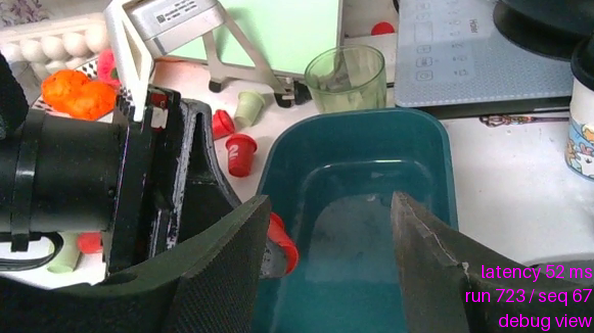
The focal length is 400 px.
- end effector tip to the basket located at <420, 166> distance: 272 millimetres
